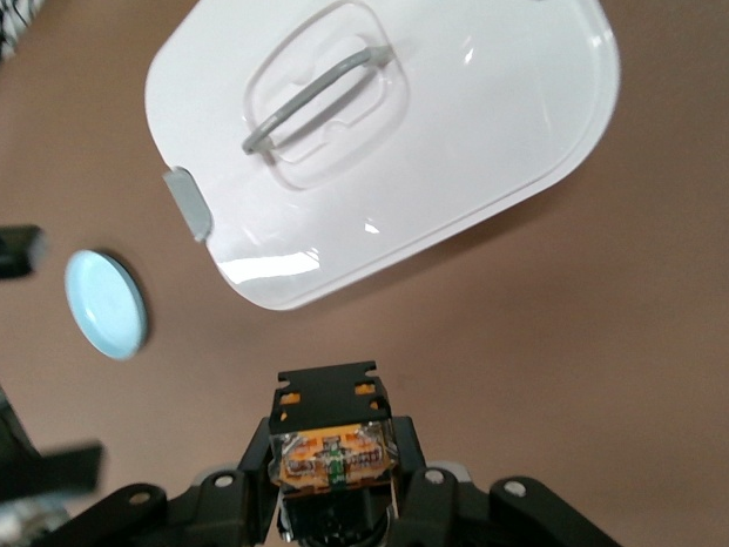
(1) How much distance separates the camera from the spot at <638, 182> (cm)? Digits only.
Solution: 37
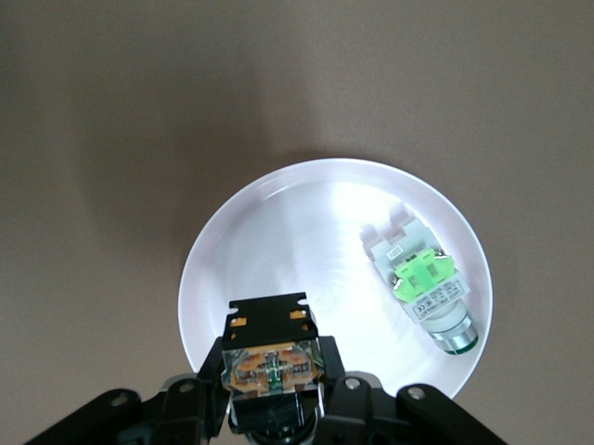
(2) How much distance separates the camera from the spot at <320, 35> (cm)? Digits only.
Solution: 20
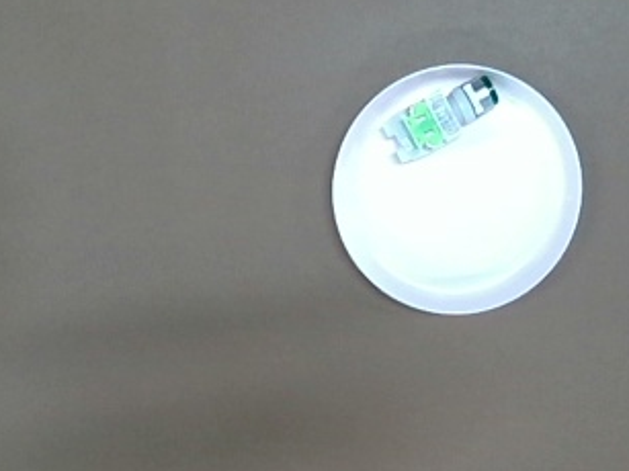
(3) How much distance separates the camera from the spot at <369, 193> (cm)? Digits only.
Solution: 60
